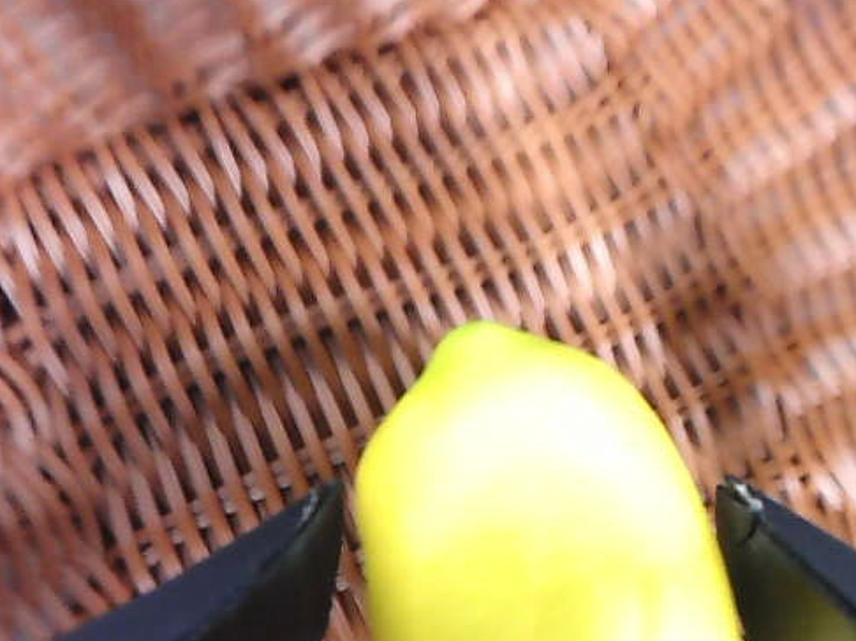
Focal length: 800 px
how far to the lemon @ (546, 564) from the fingertips
Report lengths in millimeters.
Answer: about 30 millimetres
